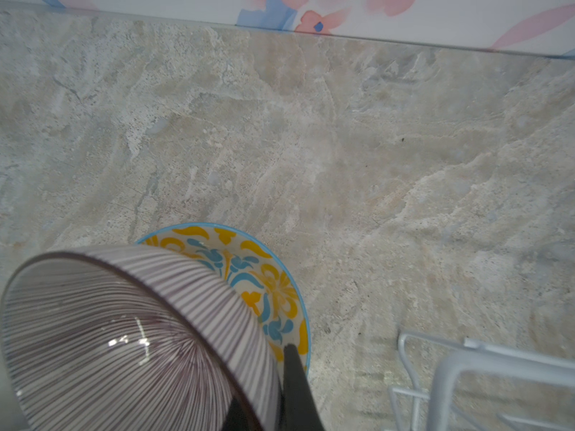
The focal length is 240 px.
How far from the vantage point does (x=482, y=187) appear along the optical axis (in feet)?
0.69

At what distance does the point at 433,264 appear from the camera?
0.646 ft

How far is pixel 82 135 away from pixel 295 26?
0.652ft

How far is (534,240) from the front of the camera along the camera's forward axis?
0.681ft

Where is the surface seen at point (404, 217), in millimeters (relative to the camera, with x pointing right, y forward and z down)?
(92, 200, 2)

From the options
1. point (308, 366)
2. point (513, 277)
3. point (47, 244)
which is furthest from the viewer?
point (513, 277)

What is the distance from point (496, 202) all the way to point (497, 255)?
0.131 ft

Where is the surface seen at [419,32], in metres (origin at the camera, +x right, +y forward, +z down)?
(0.112, 0.221, -0.148)

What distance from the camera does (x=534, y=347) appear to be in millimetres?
197

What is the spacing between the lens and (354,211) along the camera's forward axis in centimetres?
19.6

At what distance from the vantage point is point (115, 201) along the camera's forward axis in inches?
7.02

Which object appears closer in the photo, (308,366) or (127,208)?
(308,366)

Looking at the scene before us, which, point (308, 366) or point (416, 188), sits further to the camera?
point (416, 188)

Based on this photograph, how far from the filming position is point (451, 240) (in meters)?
0.20

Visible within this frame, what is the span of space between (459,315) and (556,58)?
0.750 ft

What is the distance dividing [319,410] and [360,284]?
90 millimetres

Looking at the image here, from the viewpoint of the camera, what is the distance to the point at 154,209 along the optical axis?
181mm
